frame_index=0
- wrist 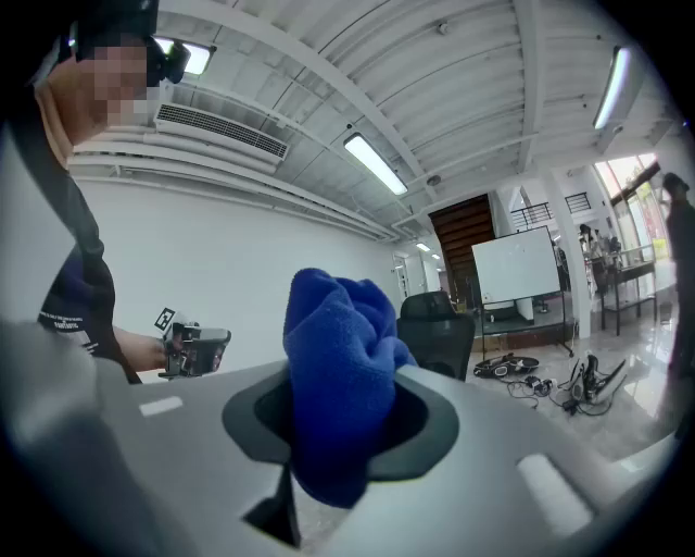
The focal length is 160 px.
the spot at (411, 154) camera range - 5 ft
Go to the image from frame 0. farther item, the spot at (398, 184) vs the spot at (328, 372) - The spot at (398, 184)
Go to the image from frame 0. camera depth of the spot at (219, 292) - 5 ft
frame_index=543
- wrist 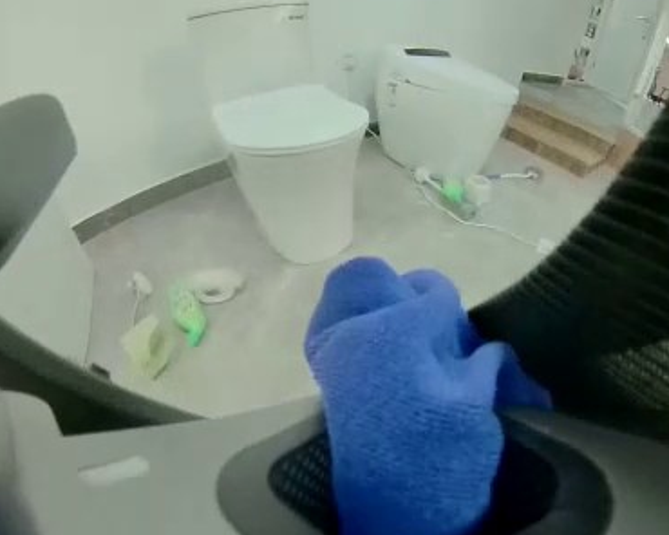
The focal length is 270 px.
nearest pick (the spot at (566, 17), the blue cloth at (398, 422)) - The blue cloth at (398, 422)
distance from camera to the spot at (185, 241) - 4 ft
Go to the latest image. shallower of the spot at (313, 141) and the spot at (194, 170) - The spot at (313, 141)
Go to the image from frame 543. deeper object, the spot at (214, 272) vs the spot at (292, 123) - The spot at (214, 272)
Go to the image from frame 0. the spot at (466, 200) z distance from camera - 9 ft
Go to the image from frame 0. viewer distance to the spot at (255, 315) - 6 ft
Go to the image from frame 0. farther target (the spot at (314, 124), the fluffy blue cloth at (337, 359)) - The spot at (314, 124)
